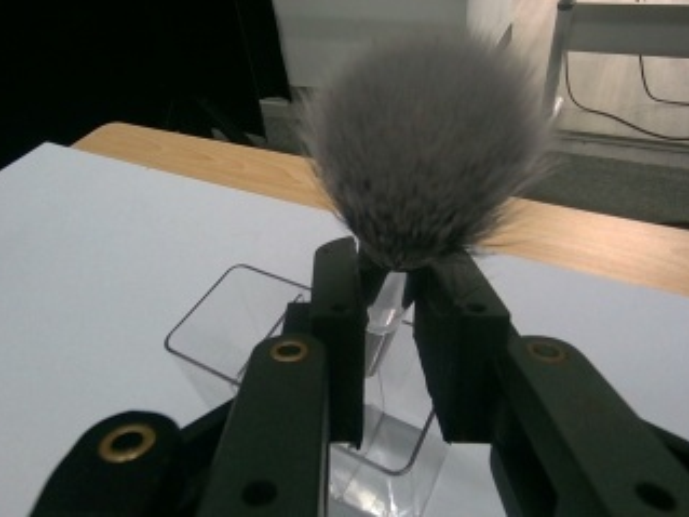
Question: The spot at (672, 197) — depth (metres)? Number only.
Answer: 1.45

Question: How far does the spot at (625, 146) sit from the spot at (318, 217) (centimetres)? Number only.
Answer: 150

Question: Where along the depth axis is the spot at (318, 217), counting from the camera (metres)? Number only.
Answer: 0.44

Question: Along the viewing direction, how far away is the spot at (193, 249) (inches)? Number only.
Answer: 17

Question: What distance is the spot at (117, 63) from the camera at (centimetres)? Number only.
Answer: 126

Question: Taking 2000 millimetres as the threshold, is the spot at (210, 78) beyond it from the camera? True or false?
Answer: false

